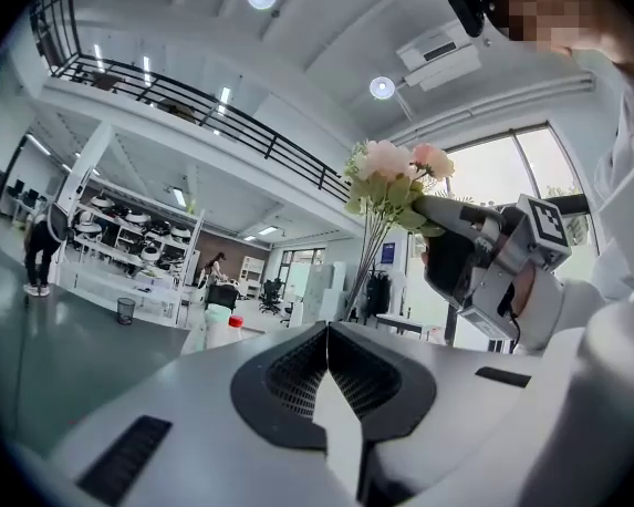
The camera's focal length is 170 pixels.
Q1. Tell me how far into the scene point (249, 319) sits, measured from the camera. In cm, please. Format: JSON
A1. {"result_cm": 427.8}

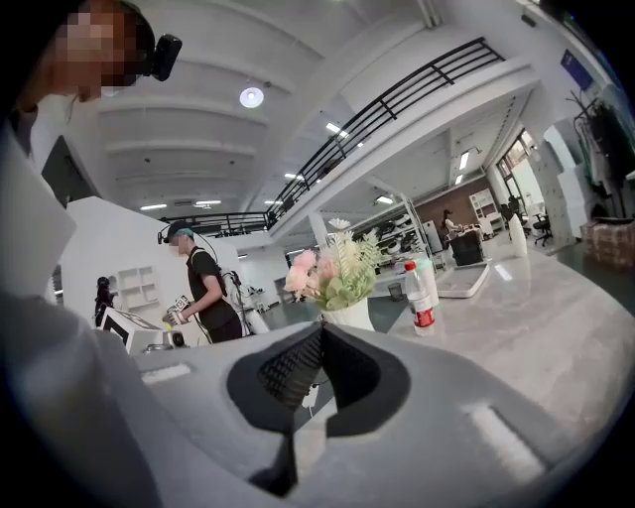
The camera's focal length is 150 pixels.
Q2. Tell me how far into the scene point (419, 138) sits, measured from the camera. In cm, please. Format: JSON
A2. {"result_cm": 182.4}

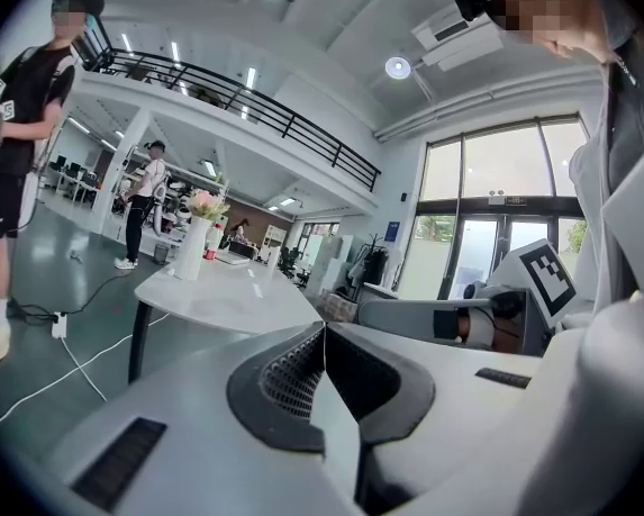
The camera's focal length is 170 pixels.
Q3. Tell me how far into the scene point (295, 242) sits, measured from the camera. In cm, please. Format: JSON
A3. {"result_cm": 670.7}

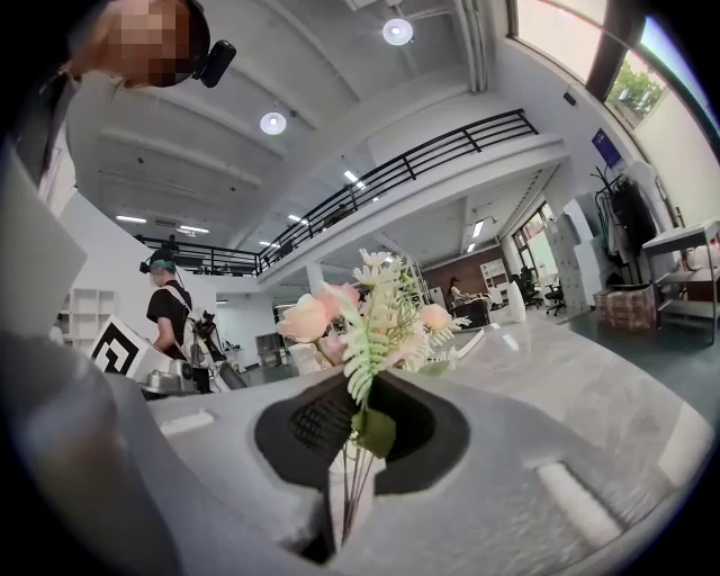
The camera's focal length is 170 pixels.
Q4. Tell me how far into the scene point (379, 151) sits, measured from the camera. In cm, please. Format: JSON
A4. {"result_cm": 328.7}

